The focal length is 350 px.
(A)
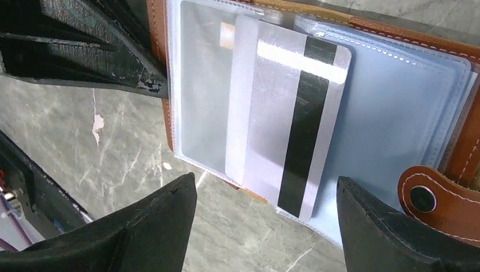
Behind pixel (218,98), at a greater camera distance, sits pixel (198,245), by 8.7 cm.
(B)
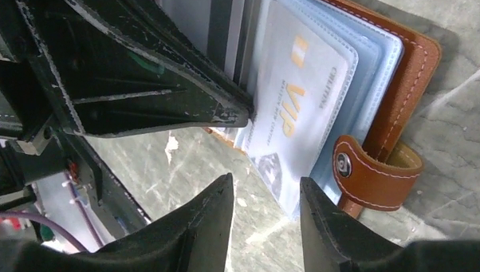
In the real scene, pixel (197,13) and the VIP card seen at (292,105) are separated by 7.5 cm, point to point.
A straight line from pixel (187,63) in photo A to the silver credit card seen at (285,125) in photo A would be 6.0 cm long.
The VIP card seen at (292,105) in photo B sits 15.3 cm from the camera.
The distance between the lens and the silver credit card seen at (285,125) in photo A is 14.8 cm.
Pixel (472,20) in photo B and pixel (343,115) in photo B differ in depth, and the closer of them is pixel (472,20) in photo B.
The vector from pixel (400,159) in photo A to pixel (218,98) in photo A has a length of 8.9 cm.
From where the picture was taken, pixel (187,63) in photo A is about 17.3 cm away.
